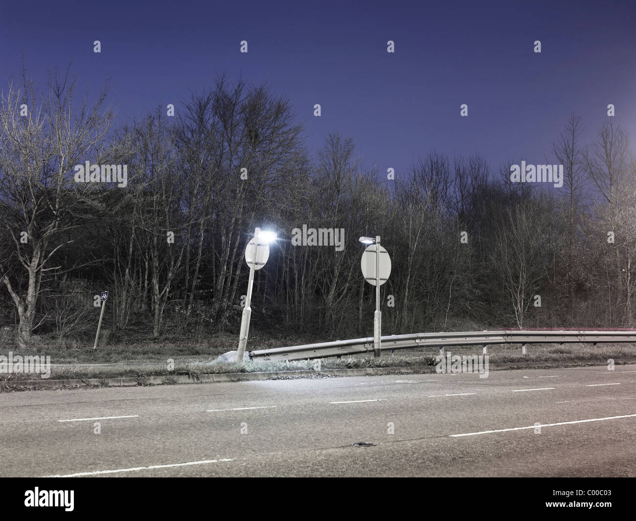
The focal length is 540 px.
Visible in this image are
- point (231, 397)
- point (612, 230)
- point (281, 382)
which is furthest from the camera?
point (612, 230)

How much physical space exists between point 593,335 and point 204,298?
20687 mm

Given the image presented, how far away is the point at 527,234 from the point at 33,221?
33.9 meters

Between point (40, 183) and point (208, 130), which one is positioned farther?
point (208, 130)

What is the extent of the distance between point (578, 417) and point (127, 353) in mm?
16227

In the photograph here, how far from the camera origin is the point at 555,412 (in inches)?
381

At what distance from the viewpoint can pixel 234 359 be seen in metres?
15.6

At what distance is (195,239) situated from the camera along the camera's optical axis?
1316 inches

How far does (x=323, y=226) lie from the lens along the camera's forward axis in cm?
3566

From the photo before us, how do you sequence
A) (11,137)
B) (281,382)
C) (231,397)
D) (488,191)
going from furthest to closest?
(488,191) → (11,137) → (281,382) → (231,397)

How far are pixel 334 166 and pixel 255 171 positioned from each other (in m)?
6.85

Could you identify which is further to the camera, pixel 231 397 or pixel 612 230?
pixel 612 230

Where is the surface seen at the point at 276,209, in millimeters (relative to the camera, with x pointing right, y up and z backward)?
(-2532, 3079, -32906)

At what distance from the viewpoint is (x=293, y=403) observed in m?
10.3

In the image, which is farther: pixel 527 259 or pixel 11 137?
pixel 527 259

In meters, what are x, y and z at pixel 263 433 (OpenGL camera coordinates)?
(-0.76, -2.41, -7.56)

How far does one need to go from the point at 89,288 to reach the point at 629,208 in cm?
3644

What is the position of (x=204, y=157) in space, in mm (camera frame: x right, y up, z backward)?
(-6656, 6011, -31812)

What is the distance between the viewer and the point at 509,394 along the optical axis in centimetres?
1190

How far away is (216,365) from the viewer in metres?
14.4

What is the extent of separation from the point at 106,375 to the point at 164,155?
1840 centimetres

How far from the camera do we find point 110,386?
12.3 metres

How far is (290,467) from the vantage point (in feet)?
19.3
